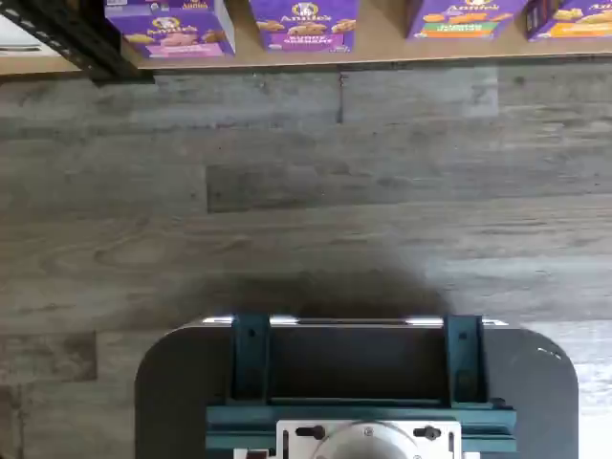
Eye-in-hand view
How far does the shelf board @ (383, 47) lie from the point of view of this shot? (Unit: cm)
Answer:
I'd say 91.5 centimetres.
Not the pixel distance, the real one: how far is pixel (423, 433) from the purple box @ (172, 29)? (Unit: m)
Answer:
About 0.592 metres, straight-line.
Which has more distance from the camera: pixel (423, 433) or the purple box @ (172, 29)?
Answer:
Probably the purple box @ (172, 29).
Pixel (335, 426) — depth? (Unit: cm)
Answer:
Estimated at 56.1 centimetres.
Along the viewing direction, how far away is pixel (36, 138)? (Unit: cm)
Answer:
It's about 100.1 centimetres away.
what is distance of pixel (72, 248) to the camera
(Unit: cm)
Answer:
99.7 centimetres or so.
